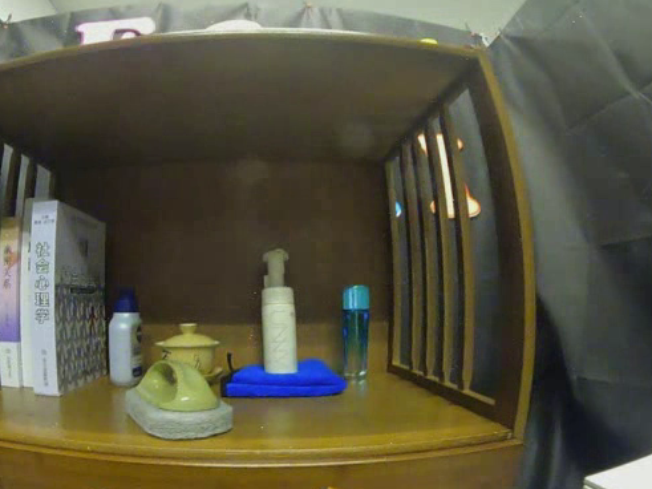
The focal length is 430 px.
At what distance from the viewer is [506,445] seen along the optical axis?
0.291 m

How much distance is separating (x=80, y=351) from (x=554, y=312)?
3.569 feet

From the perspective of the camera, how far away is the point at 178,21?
4.276ft

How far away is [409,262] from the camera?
580mm

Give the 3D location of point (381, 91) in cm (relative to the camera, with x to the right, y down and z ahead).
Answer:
(7.0, -19.4, 45.4)

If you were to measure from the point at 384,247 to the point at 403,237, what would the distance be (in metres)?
0.049

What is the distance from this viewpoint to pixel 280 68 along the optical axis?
0.401 metres

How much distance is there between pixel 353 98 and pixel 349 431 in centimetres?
39.0

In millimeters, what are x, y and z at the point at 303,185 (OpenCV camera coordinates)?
(-32, -106, 676)

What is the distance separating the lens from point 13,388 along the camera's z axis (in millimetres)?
383

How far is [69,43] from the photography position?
1214 mm

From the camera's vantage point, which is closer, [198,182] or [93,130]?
[93,130]

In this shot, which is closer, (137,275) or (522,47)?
(137,275)

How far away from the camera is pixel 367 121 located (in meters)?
0.536

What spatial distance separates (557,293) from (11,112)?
3.986 ft

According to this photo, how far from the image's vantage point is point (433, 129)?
0.507 m

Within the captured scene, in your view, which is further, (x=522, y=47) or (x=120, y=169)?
(x=522, y=47)
